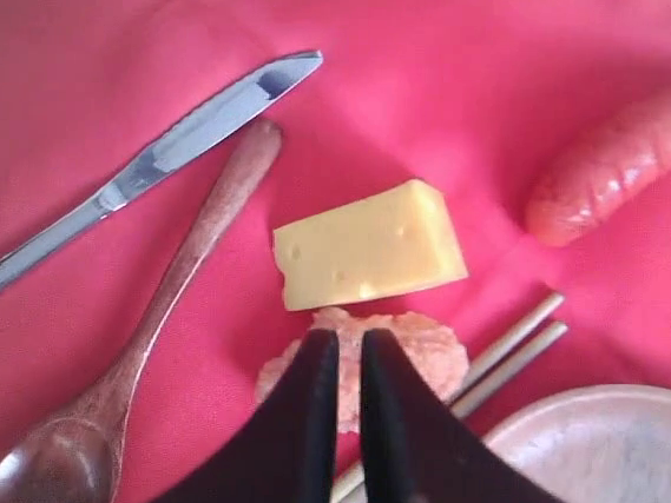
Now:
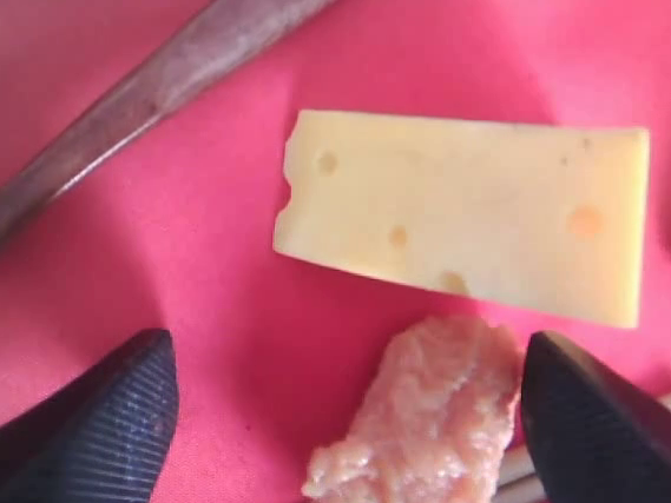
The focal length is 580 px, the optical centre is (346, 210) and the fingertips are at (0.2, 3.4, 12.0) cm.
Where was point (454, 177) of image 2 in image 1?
[353, 235]
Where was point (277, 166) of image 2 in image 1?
[273, 264]
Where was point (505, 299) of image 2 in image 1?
[400, 288]
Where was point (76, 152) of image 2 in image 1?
[166, 295]
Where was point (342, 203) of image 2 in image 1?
[309, 271]
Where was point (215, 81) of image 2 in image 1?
[221, 233]
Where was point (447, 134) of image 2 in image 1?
[342, 215]
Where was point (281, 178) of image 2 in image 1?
[277, 270]
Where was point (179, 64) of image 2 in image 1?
[201, 232]
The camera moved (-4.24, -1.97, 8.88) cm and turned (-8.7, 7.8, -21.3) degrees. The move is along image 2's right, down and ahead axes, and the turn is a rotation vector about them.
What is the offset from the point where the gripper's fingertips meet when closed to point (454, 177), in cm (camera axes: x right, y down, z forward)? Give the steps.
In image 1: (353, 235)
Lens distortion: small
Corrected for the turn = (353, 235) rotated by (8.7, -7.8, 21.3) degrees = (282, 135)
Parallax in x = 282 − 454 = -172 px
Pixels from centre = 282 − 346 = -64 px
Depth = (focal length × move right − pixels from centre × move ahead) / parallax = (580 × (-4.24) − (-64) × 8.88) / (-172) = (-2459.2 − (-568.32)) / (-172) = -1890.88 / (-172) = 11.0 cm
Right of the camera = (x − centre x) × depth / focal length = (454 − 346) × 11.0 / 580 = 2.0 cm
Down from the camera = (y − centre y) × depth / focal length = (177 − 210) × 11.0 / 580 = -0.6 cm
Offset = (right, down, depth) − fingertips = (2.0, -0.6, 11.0) − (0.2, 3.4, 12.0) = (1.8, -4.0, -1.0) cm
Between the fingers? no
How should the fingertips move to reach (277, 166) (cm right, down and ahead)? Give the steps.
In image 1: (273, 264)
Lens distortion: small
Corrected for the turn = (273, 264) rotated by (8.7, -7.8, 21.3) degrees = (194, 132)
Parallax in x = 194 − 277 = -83 px
Pixels from centre = 194 − 346 = -152 px
Depth = (focal length × move right − pixels from centre × move ahead) / parallax = (580 × (-4.24) − (-152) × 8.88) / (-83) = (-2459.2 − (-1349.76)) / (-83) = -1109.44 / (-83) = 13.4 cm
Right of the camera = (x − centre x) × depth / focal length = (277 − 346) × 13.4 / 580 = -1.6 cm
Down from the camera = (y − centre y) × depth / focal length = (166 − 210) × 13.4 / 580 = -1.0 cm
Offset = (right, down, depth) − fingertips = (-1.6, -1.0, 13.4) − (0.2, 3.4, 12.0) = (-1.8, -4.4, 1.4) cm
Between the fingers? no
